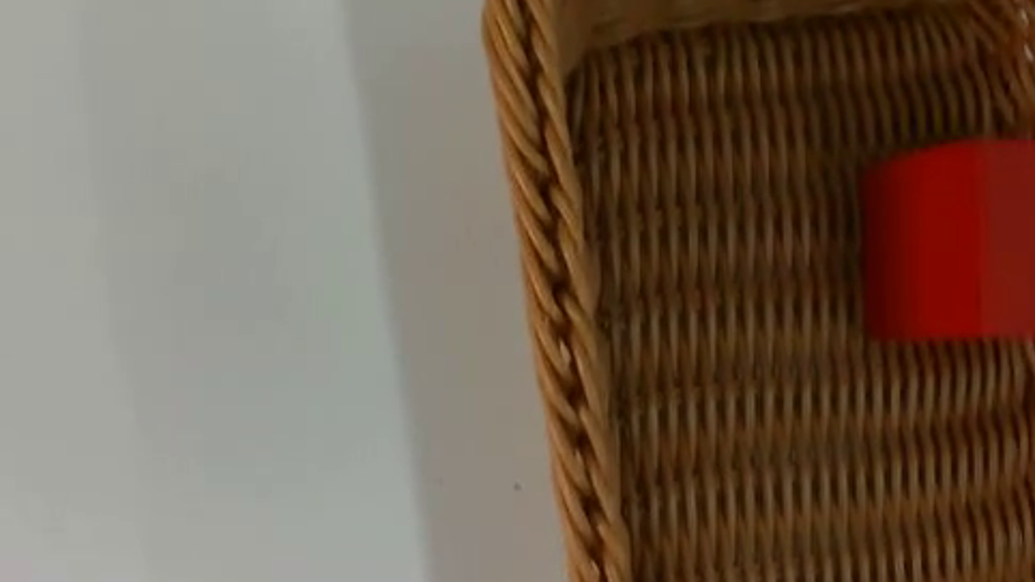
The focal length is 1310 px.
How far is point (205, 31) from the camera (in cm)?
33.9
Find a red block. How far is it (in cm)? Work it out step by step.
Location: (993, 239)
Edge pixels: (1002, 142), (1002, 336)
Size in the image = 336 − 142 = 194 px
Real size ≈ 4.7 cm
Distance from the camera = focal length × real size / size in the image = 1310 × 4.7 / 194 = 31.7 cm
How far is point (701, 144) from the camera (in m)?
0.36
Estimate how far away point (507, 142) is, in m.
0.30
